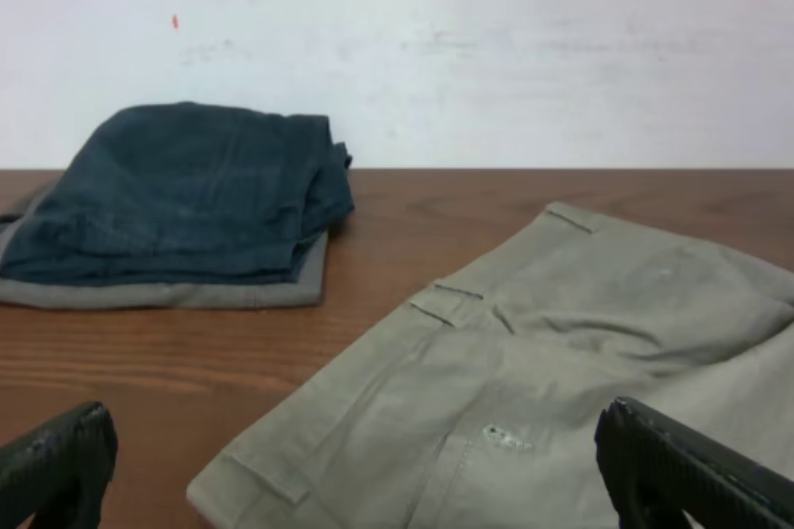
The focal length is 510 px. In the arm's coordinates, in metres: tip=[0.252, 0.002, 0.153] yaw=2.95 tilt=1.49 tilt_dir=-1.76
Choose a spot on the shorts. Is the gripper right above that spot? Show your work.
Shorts: pixel (594, 370)
Going straight down, the gripper lands: below the image
Gap right in the image ≈ 0.147 m
Gap up in the image ≈ 0.166 m
Image right, in the arm's axes = (cos(yaw), sin(yaw)) = (cos(2.95), sin(2.95)) = (-0.982, 0.190)
Image up, in the arm's axes = (-sin(yaw), cos(yaw)) = (-0.190, -0.982)
Move = gap right × image right + gap up × image up = 0.147 × (-0.982, 0.190) + 0.166 × (-0.190, -0.982) = (-0.176, -0.135) m
Target = tip + move = (0.252, 0.002) + (-0.176, -0.135) = (0.076, -0.133) m
Length of the move = √((-0.176)² + (-0.135)²) = 0.222 m
Lined up (within 0.02 m)? 0.222 ≥ 0.02, so no
